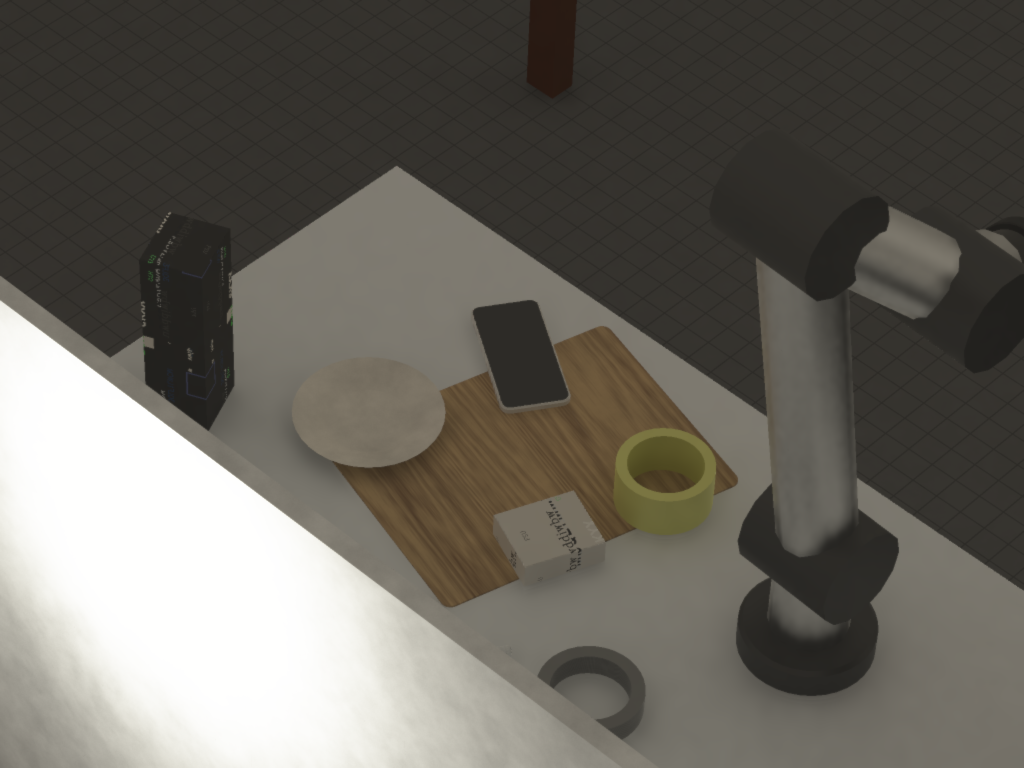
Find the distance between the box @ [549, 538] and the camera. Measure in centimetres. Answer in JSON.
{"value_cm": 371}

Guess how far the plate @ [368, 412] is from the lens. Measure in centimetres. Answer in JSON.
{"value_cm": 385}

Please tell me the depth of the phone @ [520, 356] as seen from the camera. Measure in centimetres. Answer in JSON.
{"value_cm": 390}

How far apart are the plate @ [368, 412] and the box @ [549, 538] in real space, point to point (centimetres)? Answer in JSON.
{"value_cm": 26}

Q: distance between the phone @ [520, 356] and the spot at pixel [202, 191] (centimetres)? Answer in JSON.
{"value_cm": 131}

What's the 3D distance the spot at pixel [780, 678] to the spot at pixel [818, 663] (centimetres)? Answer in JSON.
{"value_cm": 4}

Report the depth value at the spot at pixel [202, 191]. Measure in centimetres. Answer in JSON.
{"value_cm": 513}

